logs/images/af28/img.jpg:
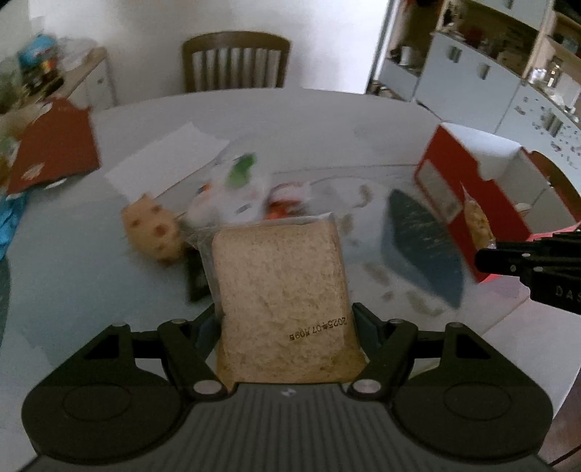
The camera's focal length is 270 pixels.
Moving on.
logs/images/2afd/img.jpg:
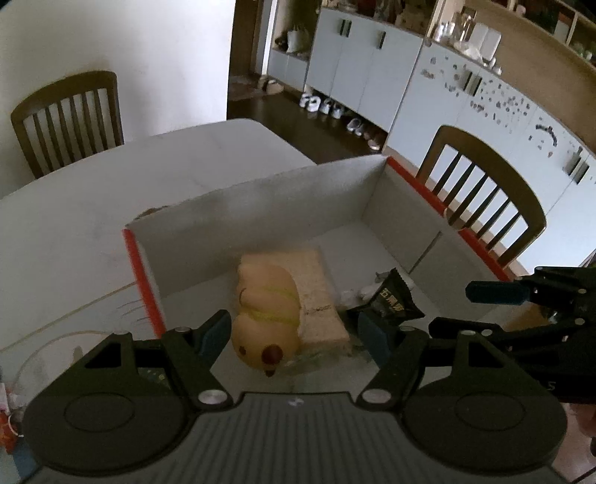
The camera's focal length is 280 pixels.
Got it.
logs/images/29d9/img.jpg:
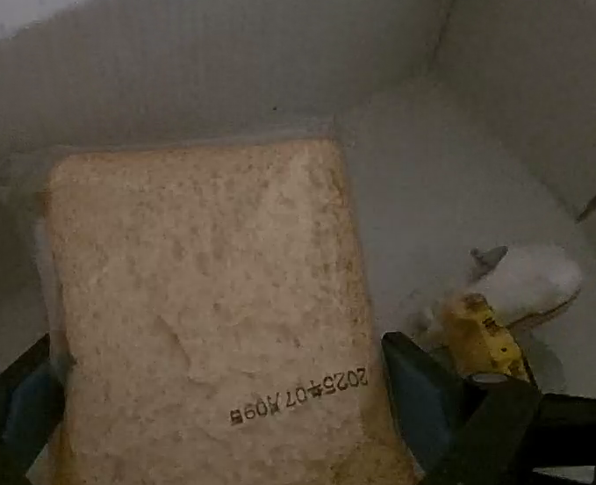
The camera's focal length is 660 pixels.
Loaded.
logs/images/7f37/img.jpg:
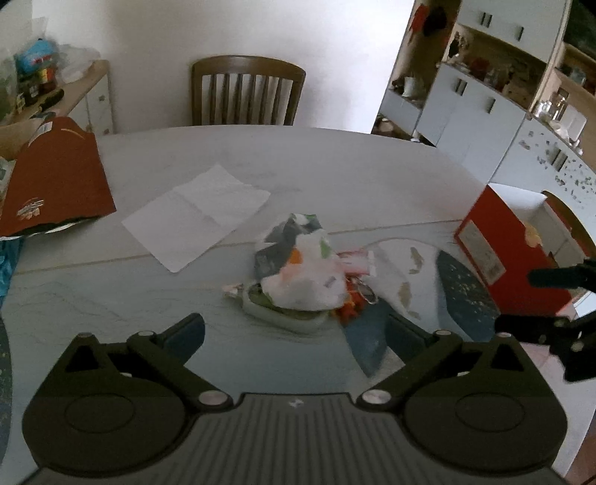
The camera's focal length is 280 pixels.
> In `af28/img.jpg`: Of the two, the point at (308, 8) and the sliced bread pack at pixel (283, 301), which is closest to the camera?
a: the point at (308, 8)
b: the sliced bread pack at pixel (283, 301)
b
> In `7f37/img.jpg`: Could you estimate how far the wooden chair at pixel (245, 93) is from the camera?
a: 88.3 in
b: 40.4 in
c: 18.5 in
b
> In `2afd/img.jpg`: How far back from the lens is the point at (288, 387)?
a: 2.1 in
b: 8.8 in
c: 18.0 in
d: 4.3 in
b
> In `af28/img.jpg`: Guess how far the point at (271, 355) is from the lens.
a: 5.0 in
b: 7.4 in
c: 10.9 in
a
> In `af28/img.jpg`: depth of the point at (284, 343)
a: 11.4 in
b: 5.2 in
b
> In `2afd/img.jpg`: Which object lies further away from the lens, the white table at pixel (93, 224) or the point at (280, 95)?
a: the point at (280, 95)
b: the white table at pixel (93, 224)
a
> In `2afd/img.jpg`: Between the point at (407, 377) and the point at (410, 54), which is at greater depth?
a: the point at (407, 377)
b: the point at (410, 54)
b
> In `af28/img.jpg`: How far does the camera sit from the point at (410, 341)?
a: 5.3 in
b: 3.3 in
b
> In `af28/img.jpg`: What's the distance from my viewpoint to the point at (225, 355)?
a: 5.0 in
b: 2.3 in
a
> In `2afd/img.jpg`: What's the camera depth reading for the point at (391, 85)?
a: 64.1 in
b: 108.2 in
a
